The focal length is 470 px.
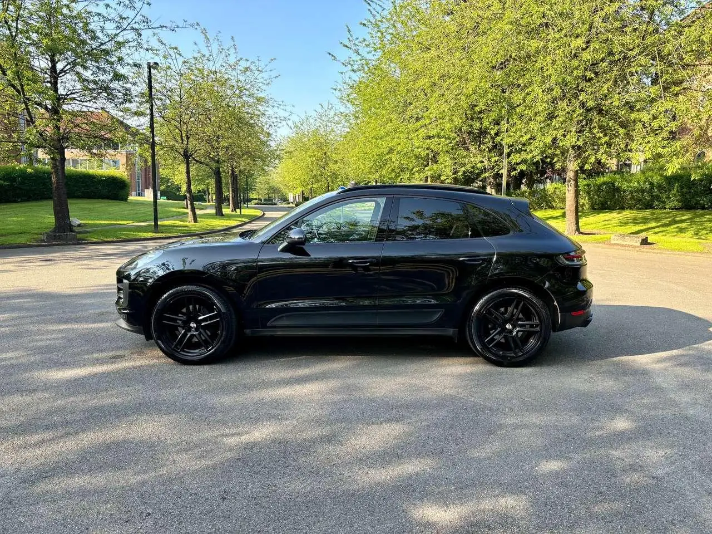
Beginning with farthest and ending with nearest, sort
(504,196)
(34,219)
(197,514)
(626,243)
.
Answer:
1. (34,219)
2. (626,243)
3. (504,196)
4. (197,514)

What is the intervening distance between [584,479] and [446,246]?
7.57 feet

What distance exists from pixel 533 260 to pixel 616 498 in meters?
2.34

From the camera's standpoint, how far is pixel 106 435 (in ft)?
10.3

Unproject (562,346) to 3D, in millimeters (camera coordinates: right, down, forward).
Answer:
(2252, 867, 5113)

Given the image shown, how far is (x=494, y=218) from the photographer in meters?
4.59

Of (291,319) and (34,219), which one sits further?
(34,219)

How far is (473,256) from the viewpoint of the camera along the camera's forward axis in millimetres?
4441

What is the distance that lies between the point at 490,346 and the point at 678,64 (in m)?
14.3

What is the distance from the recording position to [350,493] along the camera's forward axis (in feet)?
8.35

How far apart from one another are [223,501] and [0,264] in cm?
1167

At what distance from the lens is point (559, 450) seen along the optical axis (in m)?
2.99

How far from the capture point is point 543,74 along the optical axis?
1520 cm

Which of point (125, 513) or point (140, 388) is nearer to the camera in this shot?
point (125, 513)

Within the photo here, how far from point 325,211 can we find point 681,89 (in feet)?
48.8

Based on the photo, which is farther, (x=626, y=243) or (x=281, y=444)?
(x=626, y=243)

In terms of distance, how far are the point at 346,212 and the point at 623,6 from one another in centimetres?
1487

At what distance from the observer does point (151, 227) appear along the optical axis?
70.3ft

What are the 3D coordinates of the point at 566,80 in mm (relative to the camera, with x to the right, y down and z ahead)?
(6621, -5860, 14758)

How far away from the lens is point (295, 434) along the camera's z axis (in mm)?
3180

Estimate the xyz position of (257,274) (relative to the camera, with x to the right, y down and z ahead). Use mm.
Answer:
(-932, 74, 4430)

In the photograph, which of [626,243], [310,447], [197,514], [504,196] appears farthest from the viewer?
[626,243]

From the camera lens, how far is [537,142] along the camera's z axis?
1608cm
